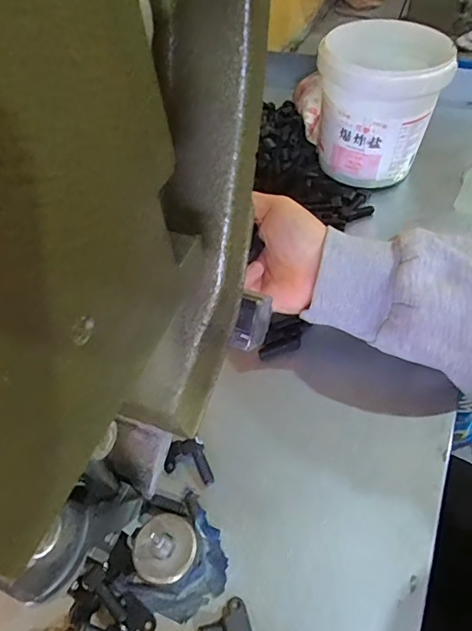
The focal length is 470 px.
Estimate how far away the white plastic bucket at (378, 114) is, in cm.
49.7
